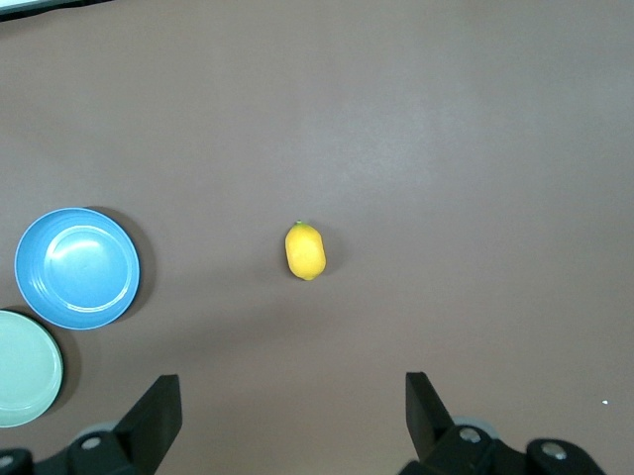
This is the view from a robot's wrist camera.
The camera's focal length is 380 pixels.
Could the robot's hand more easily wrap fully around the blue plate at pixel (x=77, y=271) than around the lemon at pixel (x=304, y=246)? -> no
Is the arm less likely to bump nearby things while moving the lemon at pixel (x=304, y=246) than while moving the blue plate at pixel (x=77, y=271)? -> yes
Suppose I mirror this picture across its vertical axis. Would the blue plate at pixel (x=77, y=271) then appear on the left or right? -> right
